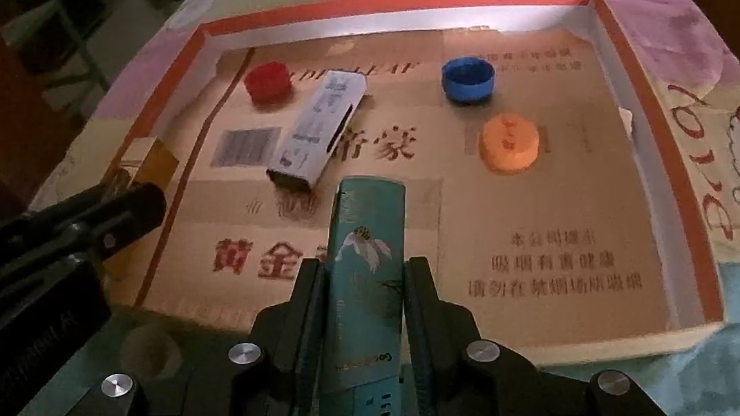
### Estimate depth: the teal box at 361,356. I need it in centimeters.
I'd estimate 10.4 centimeters.

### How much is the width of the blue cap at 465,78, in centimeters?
Around 2.9 centimeters across.

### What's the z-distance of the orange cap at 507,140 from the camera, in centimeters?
Depth: 19.5 centimeters.

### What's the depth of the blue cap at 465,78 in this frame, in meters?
Approximately 0.232 meters.

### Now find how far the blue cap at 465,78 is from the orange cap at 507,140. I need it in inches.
Just about 2.1 inches.

